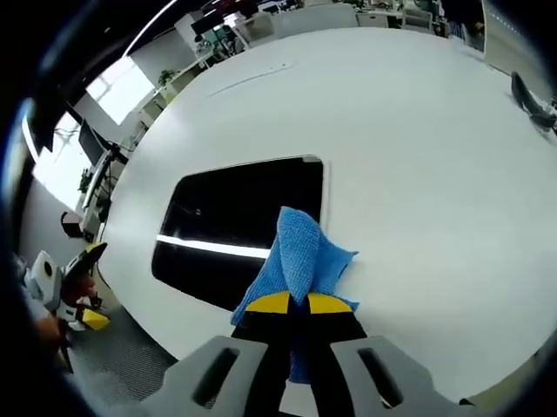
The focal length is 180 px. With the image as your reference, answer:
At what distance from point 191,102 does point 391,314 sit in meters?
0.73

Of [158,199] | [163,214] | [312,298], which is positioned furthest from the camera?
[158,199]

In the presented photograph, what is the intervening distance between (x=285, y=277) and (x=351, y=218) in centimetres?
7.6

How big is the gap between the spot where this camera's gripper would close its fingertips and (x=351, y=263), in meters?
0.04

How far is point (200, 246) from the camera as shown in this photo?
0.18 meters

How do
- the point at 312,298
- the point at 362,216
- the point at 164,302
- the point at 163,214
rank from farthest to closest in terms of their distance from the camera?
the point at 163,214
the point at 164,302
the point at 362,216
the point at 312,298

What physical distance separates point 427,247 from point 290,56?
60.2cm

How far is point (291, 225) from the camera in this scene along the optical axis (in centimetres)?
12.0

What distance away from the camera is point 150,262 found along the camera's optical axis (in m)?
0.21

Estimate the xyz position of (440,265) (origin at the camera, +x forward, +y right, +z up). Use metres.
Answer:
(0.105, 0.122, -0.043)

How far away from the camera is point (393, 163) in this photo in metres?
0.16

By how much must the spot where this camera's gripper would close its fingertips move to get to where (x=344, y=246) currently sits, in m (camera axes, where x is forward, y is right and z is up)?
(0.012, 0.032, 0.028)

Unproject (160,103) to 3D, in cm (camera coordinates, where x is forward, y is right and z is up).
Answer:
(299.6, -308.3, 259.5)

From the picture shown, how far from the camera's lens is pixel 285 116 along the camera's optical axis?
0.795ft

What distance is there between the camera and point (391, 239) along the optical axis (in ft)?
0.42

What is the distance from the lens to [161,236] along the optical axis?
217 millimetres

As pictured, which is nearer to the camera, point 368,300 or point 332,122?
point 368,300

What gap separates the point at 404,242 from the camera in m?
0.12

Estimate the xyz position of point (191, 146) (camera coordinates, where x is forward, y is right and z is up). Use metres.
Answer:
(0.309, -0.195, 0.130)

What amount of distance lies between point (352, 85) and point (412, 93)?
0.10m

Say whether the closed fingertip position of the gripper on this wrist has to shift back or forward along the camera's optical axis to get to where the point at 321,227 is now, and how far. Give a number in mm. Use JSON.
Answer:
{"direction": "forward", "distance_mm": 21}

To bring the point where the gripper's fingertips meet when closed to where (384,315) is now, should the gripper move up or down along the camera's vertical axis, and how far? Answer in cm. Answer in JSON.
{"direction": "down", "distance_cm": 2.2}

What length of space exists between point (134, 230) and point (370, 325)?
1.343 feet

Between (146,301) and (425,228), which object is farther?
(146,301)

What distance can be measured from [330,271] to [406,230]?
0.07 m

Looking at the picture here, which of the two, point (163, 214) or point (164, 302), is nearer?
point (164, 302)

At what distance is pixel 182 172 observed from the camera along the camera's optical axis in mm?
275
